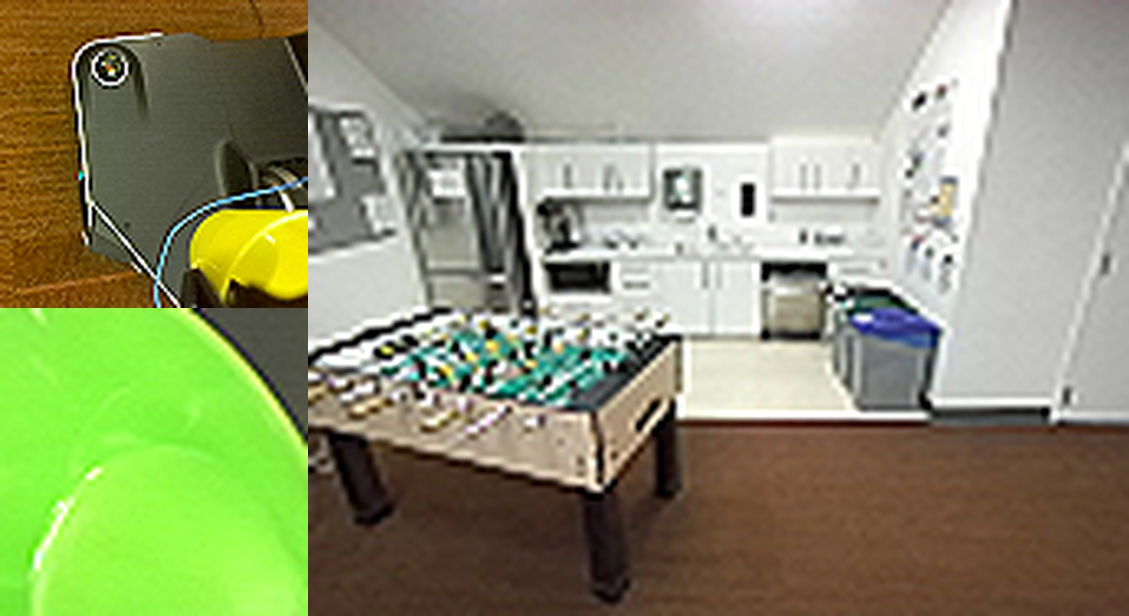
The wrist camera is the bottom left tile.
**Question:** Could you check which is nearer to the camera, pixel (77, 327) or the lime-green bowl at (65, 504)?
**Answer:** Pixel (77, 327).

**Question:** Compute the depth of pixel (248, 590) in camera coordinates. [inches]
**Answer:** 5.9 in.

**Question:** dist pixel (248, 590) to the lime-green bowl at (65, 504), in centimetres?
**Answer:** 7.6 cm.

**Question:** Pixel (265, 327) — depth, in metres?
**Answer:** 0.433 m.

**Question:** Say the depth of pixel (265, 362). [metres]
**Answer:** 0.429 m.

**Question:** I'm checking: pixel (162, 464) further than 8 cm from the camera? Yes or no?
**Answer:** Yes.

